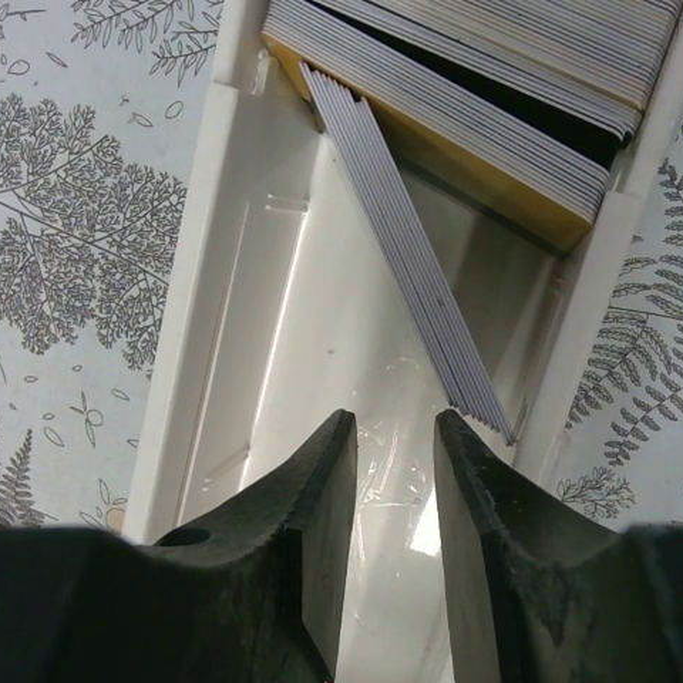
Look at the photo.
Question: Distance of the white tray at (288,333) from the gripper fingertips?
Answer: 2.7 in

